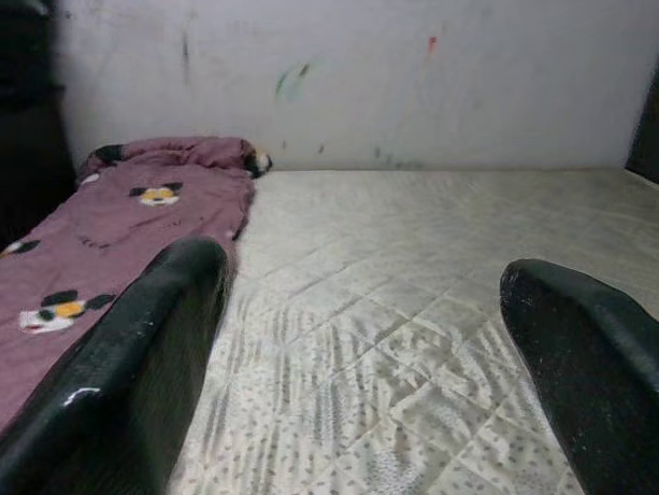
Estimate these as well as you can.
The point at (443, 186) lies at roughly 128.0 cm from the camera.
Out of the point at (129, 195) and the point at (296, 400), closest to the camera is the point at (296, 400).
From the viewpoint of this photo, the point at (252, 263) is 87.5 cm away.
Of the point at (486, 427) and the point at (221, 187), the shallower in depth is the point at (486, 427).
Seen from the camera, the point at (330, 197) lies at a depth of 118.6 cm.
